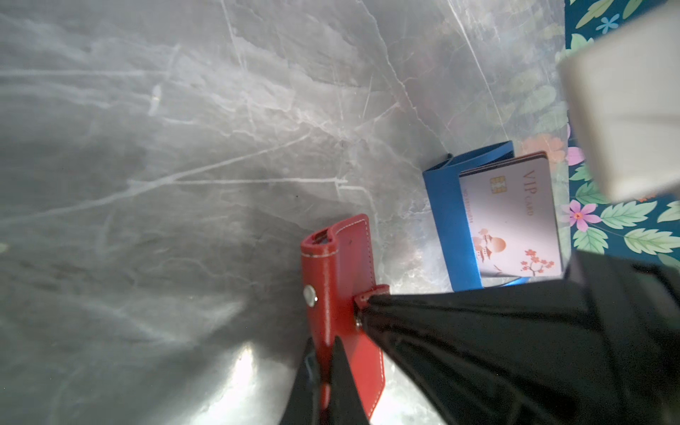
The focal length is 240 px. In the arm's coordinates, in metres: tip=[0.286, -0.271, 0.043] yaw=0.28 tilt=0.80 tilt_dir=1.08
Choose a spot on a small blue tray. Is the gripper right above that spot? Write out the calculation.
Small blue tray: at (445, 221)
Where the gripper would land: (298, 324)
Error right in the image ≈ 0.125 m
Error up in the image ≈ 0.050 m
Image right, in the arm's axes = (cos(yaw), sin(yaw)) = (cos(0.28), sin(0.28)) = (0.961, 0.276)
Image up, in the arm's axes = (-sin(yaw), cos(yaw)) = (-0.276, 0.961)
Move = error right * image right + error up * image up = 0.125 * (0.961, 0.276) + 0.050 * (-0.276, 0.961) = (0.106, 0.083) m
New position = tip + move = (0.286, -0.271) + (0.106, 0.083) = (0.392, -0.188) m
Distance to move = sqrt(0.106^2 + 0.083^2) = 0.135 m
Lined up (within 0.02 m)? 0.135 >= 0.02, so no
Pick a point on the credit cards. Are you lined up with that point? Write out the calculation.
Credit cards: at (511, 221)
Where the gripper would land: (298, 324)
Error right in the image ≈ 0.151 m
Error up in the image ≈ 0.049 m
Image right, in the arm's axes = (cos(yaw), sin(yaw)) = (cos(0.28), sin(0.28)) = (0.961, 0.276)
Image up, in the arm's axes = (-sin(yaw), cos(yaw)) = (-0.276, 0.961)
Move = error right * image right + error up * image up = 0.151 * (0.961, 0.276) + 0.049 * (-0.276, 0.961) = (0.132, 0.089) m
New position = tip + move = (0.286, -0.271) + (0.132, 0.089) = (0.418, -0.182) m
Distance to move = sqrt(0.132^2 + 0.089^2) = 0.159 m
Lined up (within 0.02 m)? 0.159 >= 0.02, so no
